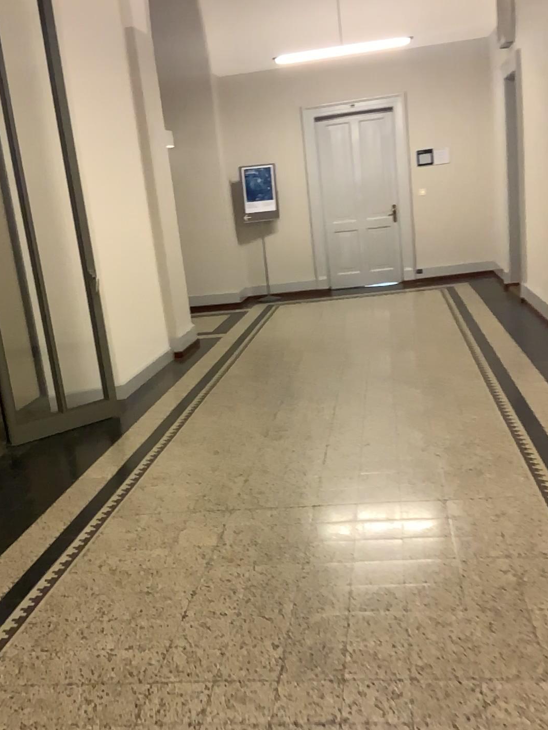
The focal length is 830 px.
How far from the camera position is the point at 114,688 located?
255 centimetres

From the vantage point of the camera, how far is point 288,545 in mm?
3449

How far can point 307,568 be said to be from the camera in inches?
127

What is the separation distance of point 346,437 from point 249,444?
1.85ft

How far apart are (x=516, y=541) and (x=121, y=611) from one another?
5.12 feet

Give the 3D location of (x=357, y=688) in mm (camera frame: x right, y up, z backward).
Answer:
(248, -959, -2418)

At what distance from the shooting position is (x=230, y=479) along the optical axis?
4.29m

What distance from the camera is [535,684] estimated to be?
2.36m

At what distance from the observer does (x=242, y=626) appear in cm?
283

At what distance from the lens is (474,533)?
3385 mm

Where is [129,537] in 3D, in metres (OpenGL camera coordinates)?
(-0.65, -0.79, -3.70)

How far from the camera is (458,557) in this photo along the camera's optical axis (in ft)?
10.5

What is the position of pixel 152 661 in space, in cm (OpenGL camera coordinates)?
(-40, -98, -268)

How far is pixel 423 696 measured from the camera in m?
2.35
